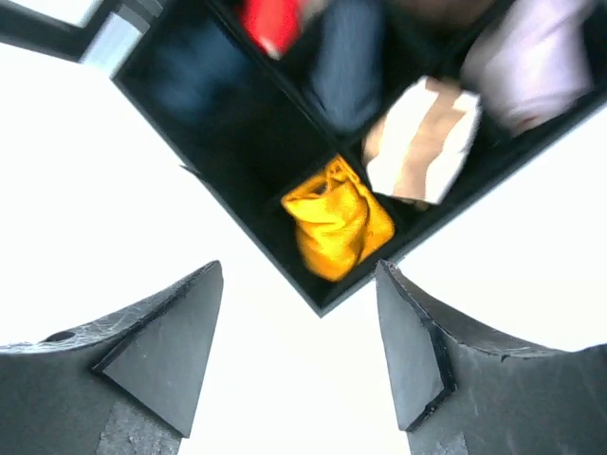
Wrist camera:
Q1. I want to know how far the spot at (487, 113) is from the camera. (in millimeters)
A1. 248

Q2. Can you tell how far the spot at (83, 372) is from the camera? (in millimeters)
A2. 61

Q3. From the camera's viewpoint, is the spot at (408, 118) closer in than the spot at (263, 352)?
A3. Yes.

